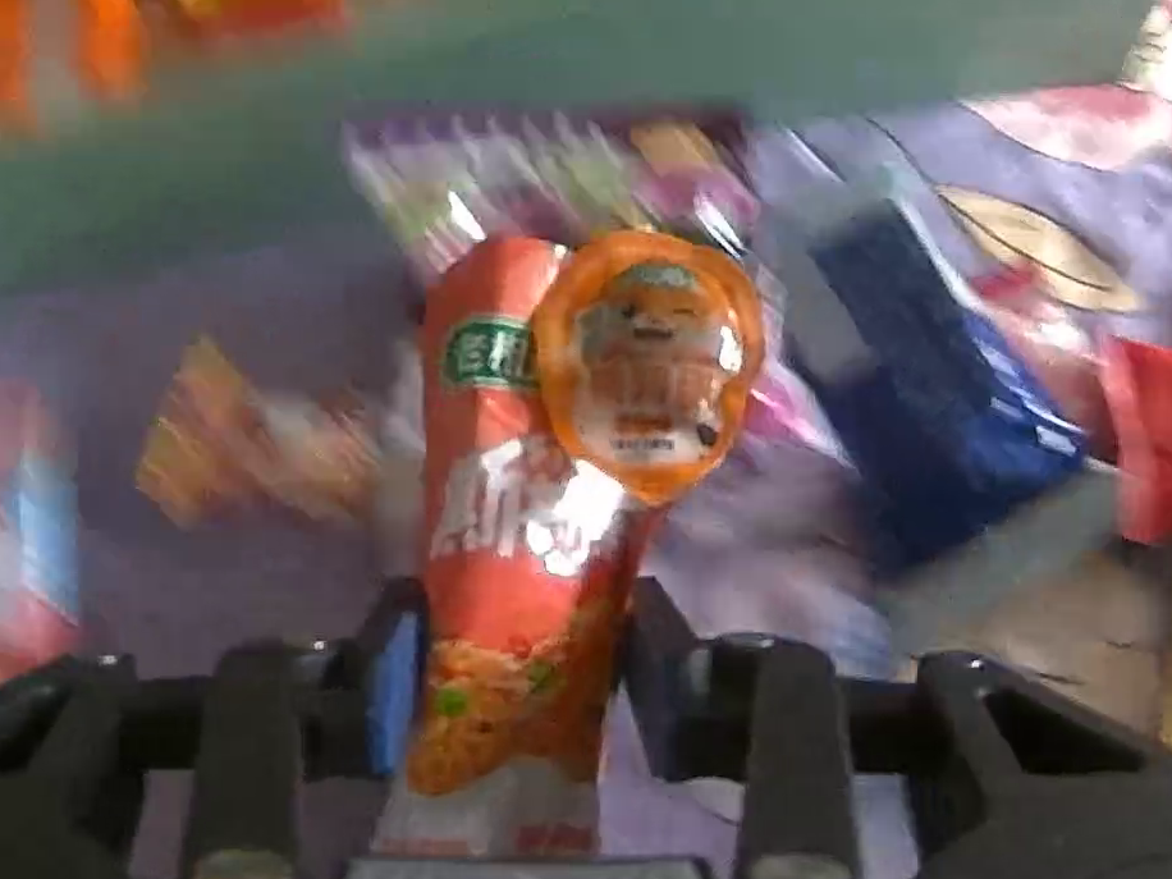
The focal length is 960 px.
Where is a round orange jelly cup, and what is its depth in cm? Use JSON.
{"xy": [648, 369], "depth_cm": 14.3}
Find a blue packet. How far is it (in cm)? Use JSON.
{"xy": [926, 369], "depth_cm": 17.8}
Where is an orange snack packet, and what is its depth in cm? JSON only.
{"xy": [517, 518], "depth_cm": 14.0}
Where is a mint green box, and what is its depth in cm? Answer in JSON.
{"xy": [381, 62], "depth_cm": 19.0}
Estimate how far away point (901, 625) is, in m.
0.171
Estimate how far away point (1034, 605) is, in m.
0.170
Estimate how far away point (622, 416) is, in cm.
14.2
